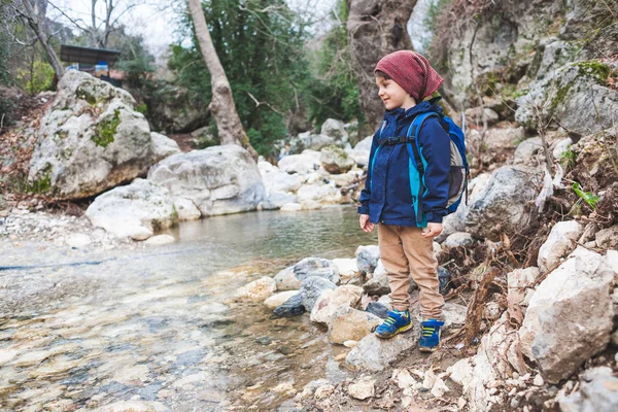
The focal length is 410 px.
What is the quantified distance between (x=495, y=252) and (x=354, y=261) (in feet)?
5.36

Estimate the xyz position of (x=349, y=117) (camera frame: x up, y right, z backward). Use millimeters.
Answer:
(4604, 2127, -21500)

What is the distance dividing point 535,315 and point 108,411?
1802mm

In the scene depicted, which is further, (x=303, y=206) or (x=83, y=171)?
(x=303, y=206)

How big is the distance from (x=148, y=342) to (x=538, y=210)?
260 cm

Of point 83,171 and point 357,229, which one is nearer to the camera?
point 357,229

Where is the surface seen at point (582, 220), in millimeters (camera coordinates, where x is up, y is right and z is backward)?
(-69, 1265, -1902)

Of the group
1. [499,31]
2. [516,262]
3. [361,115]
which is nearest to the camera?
[516,262]

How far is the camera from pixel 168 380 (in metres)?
2.11

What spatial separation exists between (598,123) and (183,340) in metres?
3.37

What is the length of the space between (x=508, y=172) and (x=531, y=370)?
1.95 meters

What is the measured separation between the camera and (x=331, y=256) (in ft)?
14.7

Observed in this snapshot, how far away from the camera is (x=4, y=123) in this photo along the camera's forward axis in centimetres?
870

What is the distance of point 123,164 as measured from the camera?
7.69 m

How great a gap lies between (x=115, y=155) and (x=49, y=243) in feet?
8.13

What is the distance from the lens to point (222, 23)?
13.8 meters

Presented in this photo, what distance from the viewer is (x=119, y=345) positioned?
255 centimetres

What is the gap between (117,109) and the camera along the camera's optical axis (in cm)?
773

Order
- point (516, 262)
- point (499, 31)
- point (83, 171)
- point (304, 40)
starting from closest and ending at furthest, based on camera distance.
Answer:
point (516, 262)
point (83, 171)
point (499, 31)
point (304, 40)

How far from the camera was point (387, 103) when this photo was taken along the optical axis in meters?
2.11

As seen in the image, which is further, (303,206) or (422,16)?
(422,16)

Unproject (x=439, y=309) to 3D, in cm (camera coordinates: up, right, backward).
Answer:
(-53, 66, -209)

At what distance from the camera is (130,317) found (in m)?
3.04
